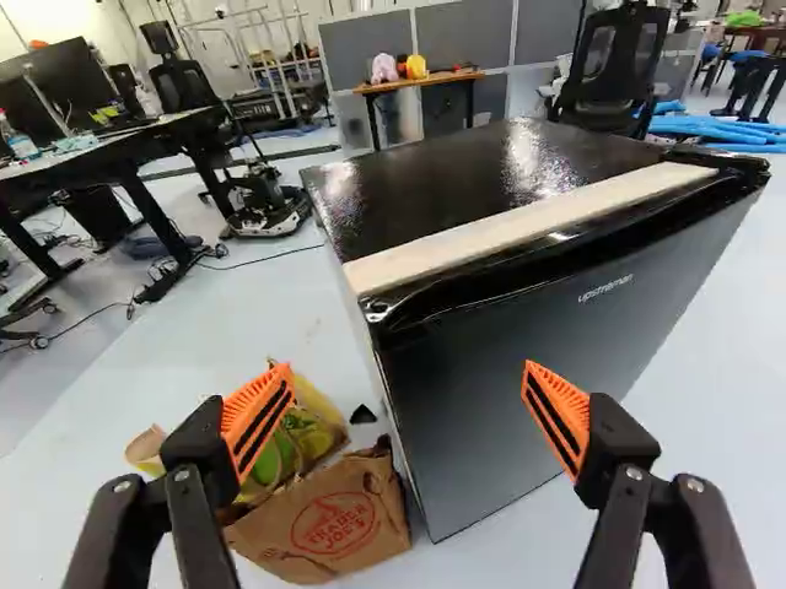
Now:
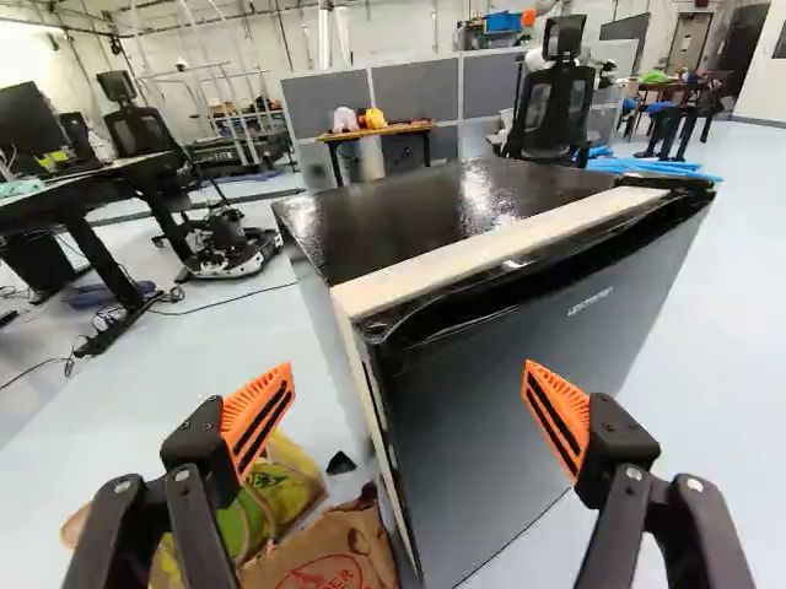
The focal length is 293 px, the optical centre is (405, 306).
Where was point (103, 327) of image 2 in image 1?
[158, 277]
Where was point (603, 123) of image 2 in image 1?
[676, 73]
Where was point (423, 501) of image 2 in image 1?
[426, 460]
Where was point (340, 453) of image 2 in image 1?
[363, 406]
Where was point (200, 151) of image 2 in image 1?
[240, 104]
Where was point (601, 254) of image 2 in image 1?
[626, 239]
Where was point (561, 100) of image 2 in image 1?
[627, 46]
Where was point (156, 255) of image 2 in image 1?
[203, 210]
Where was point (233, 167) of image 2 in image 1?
[272, 121]
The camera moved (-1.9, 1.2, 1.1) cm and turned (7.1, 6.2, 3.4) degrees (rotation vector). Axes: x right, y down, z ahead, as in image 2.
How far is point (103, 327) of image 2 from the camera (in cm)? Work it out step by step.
In image 1: (158, 277)
Lens distortion: small
Without the rotation = (158, 277) rotated by (-7.1, -6.2, -3.4) degrees = (98, 330)
Parallax in x = 98 - 103 = -5 px, too small to triangulate
Estimated depth: about 151.6 cm
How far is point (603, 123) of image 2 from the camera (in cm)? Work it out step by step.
In image 1: (676, 73)
Lens distortion: too large to triangulate
Estimated depth: about 299.8 cm
